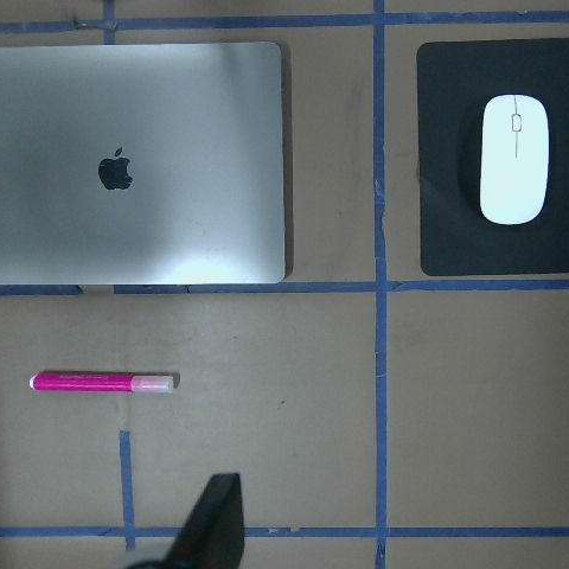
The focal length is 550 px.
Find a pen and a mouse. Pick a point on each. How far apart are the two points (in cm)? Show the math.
Pen: at (102, 383), depth: about 51.5 cm
Mouse: at (516, 158), depth: about 48.0 cm
Offset in the image plane: about 42.8 cm
Depth offset = 51.5 - 48.0 = 3.5 cm
Total distance = sqrt(offset in the image plane^2 + depth offset^2) = sqrt(42.8^2 + 3.5^2) = 42.9 cm
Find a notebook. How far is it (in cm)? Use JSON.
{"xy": [197, 165], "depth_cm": 50.0}
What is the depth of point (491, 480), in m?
0.530
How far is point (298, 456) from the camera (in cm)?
53.0
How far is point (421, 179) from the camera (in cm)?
50.4
